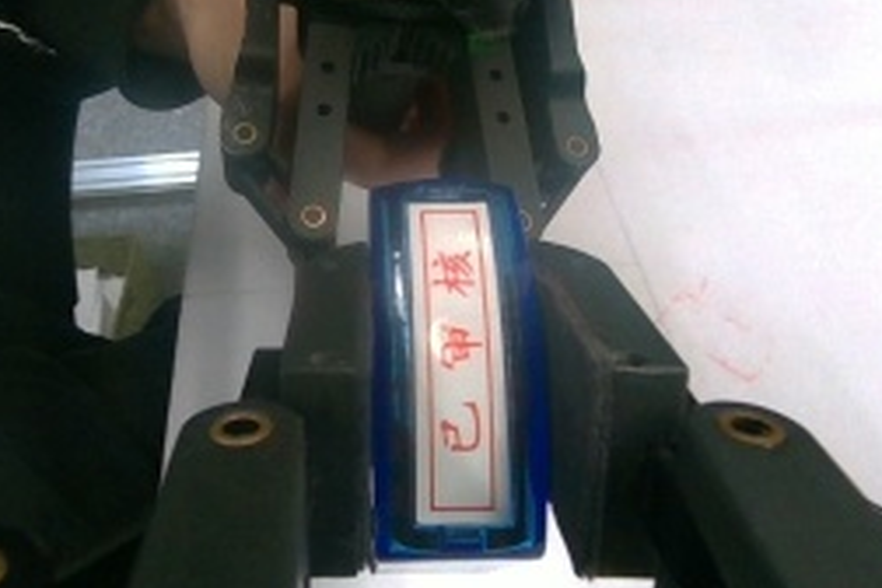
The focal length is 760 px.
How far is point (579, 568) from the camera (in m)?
0.081
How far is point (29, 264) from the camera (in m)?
0.484
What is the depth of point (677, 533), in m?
0.071
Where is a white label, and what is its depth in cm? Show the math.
Position in the image: (460, 446)
Edge pixels: (449, 206), (465, 524)
Size in pixels = sqrt((465 - 449)^2 + (524 - 206)^2) = 318 px
True size: about 4.0 cm
Distance = focal length * true size / size in pixels = 760 * 4.0 / 318 = 9.6 cm
